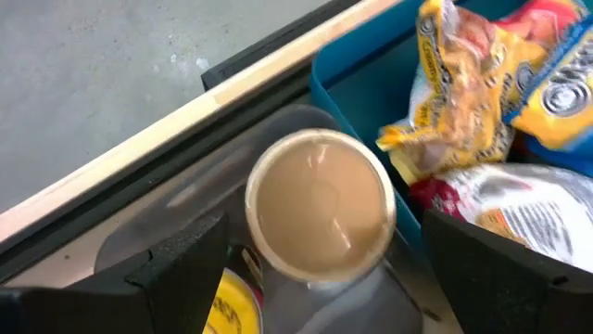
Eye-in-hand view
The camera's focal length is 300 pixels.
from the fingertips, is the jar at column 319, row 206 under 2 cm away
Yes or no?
yes
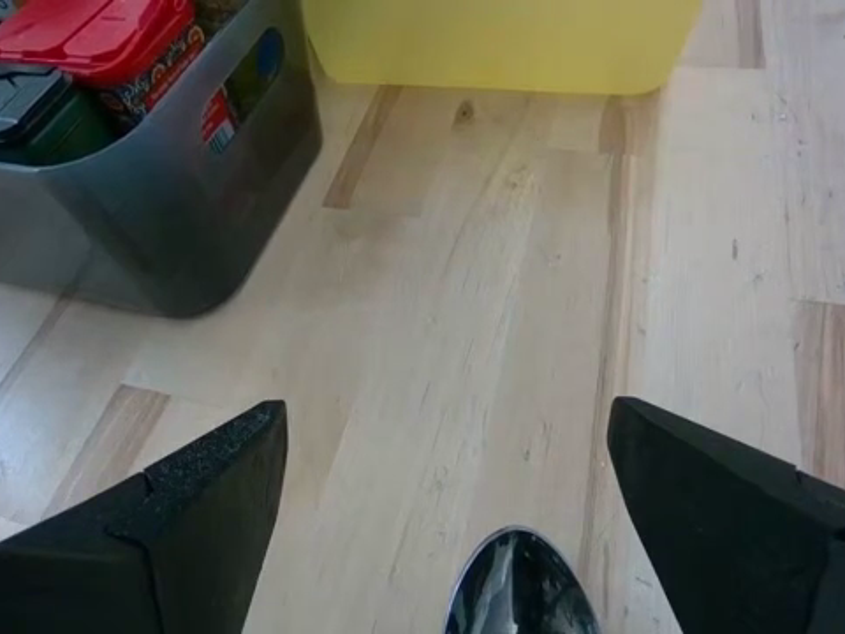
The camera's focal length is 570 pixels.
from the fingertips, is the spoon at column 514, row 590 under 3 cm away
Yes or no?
no
